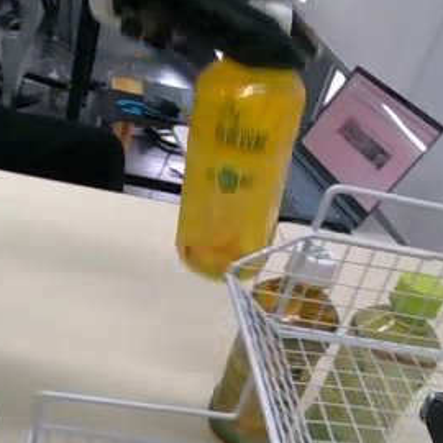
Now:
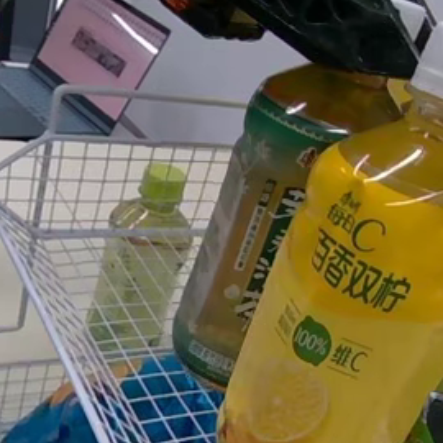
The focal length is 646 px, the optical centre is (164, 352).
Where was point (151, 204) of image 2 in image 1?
[407, 318]
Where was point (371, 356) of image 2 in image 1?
out of view
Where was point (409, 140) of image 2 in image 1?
out of view
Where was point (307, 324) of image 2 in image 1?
out of view
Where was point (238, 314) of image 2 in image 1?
out of view
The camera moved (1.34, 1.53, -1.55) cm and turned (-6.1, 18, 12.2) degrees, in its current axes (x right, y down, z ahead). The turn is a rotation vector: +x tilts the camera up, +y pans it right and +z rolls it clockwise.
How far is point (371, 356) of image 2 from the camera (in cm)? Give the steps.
Match in image 1: out of view, so can't triangulate
Estimated depth ≈ 18.3 cm
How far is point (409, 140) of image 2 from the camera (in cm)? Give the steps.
Match in image 1: out of view, so can't triangulate
Estimated depth ≈ 16.9 cm
